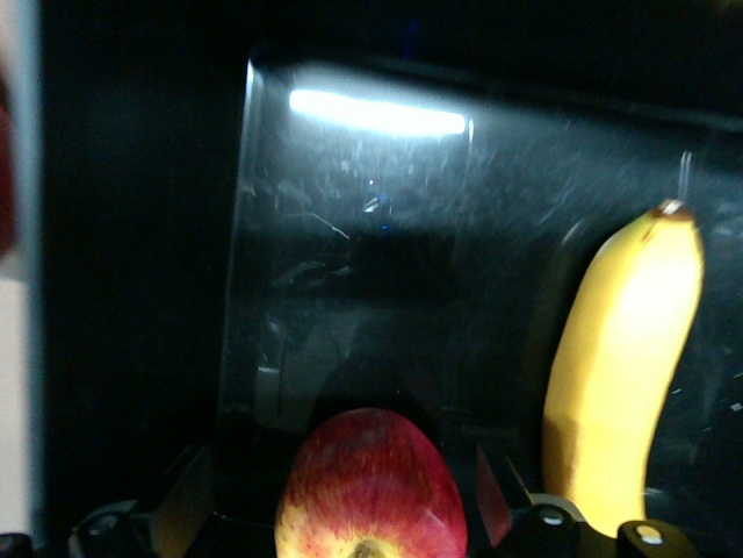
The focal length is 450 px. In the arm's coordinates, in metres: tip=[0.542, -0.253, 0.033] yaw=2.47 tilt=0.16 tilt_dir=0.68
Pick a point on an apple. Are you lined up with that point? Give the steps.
Apple: at (373, 489)
Spot straight below the gripper: (346, 454)
Error right in the picture ≈ 0.011 m
Error up in the picture ≈ -0.003 m
Picture right, in the arm's axes = (cos(yaw), sin(yaw)) = (cos(2.47), sin(2.47)) = (-0.783, 0.622)
Picture up, in the arm's axes = (-sin(yaw), cos(yaw)) = (-0.622, -0.783)
Move = error right * picture right + error up * picture up = 0.011 * (-0.783, 0.622) + (-0.003) * (-0.622, -0.783) = (-0.007, 0.009) m
Target = tip + move = (0.542, -0.253) + (-0.007, 0.009) = (0.535, -0.244) m
Distance to move = sqrt((-0.007)^2 + 0.009^2) = 0.011 m
Lined up (within 0.02 m)? 0.011 < 0.02, so yes
